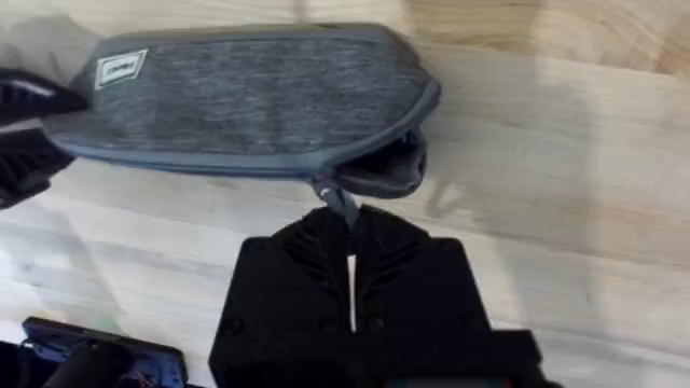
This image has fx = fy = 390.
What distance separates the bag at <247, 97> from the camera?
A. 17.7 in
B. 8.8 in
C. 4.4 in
B
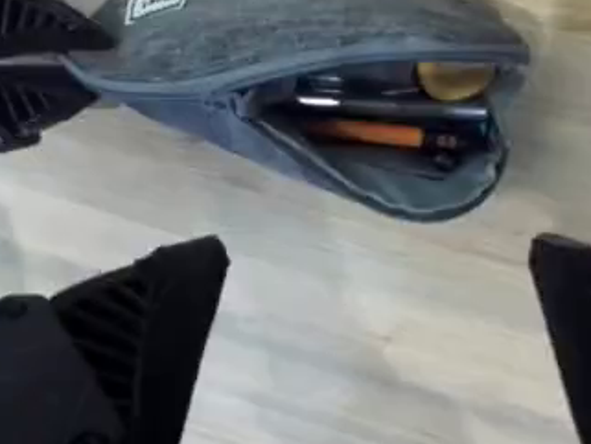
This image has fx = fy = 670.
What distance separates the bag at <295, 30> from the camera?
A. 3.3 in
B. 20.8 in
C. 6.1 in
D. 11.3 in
D
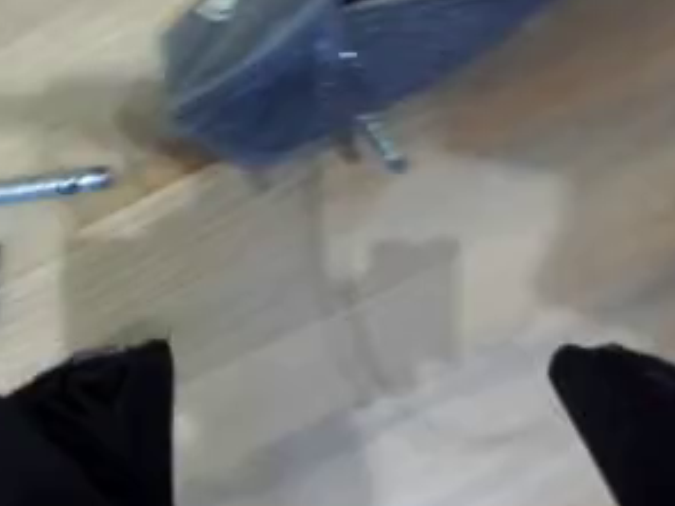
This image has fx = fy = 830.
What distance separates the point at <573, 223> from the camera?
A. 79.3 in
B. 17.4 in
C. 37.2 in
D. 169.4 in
B
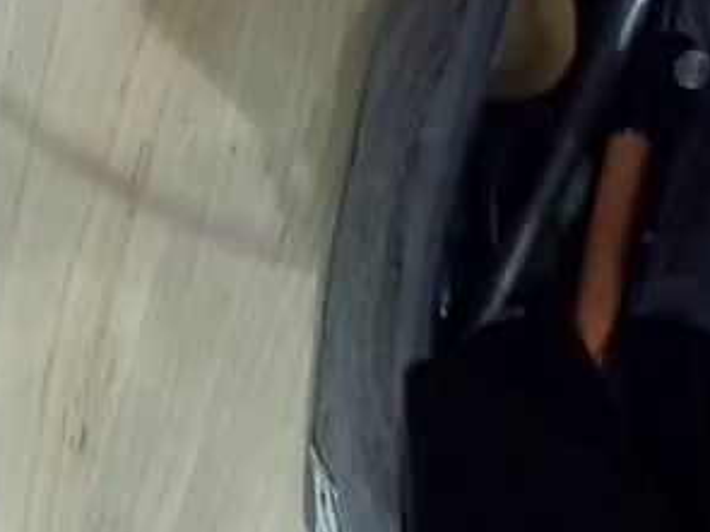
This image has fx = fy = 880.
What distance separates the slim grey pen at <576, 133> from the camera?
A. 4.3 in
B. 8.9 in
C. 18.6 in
B
